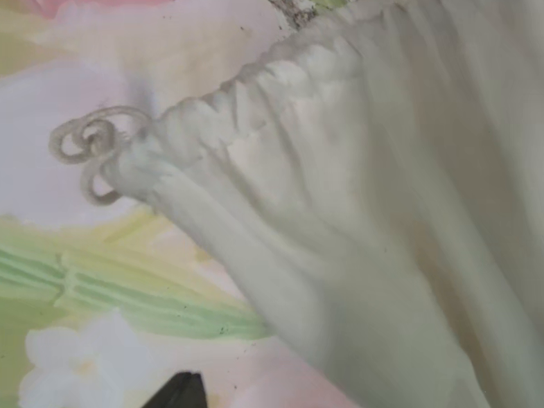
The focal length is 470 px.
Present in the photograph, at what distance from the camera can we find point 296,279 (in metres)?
0.105

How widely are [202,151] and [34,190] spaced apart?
119 millimetres

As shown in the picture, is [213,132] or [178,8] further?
[178,8]

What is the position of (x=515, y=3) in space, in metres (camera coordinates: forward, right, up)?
(0.094, 0.056, 0.043)

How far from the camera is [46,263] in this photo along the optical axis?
20.3 centimetres

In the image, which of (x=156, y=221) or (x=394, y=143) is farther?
(x=156, y=221)

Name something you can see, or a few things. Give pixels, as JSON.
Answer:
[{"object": "cord", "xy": [92, 149]}]

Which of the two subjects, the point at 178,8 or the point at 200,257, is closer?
the point at 178,8

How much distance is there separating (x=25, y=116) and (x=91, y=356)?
0.089m

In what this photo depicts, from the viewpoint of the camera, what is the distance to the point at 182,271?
211 mm

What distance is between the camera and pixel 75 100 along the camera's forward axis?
0.191 metres

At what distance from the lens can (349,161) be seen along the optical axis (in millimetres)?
114

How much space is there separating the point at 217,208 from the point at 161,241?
0.359ft

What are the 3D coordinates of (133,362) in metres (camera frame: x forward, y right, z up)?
(0.217, -0.052, -0.057)

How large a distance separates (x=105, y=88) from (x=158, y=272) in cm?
7.1

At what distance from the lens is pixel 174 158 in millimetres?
101

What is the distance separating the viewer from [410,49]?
0.354ft

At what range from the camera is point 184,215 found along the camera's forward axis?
0.105 meters
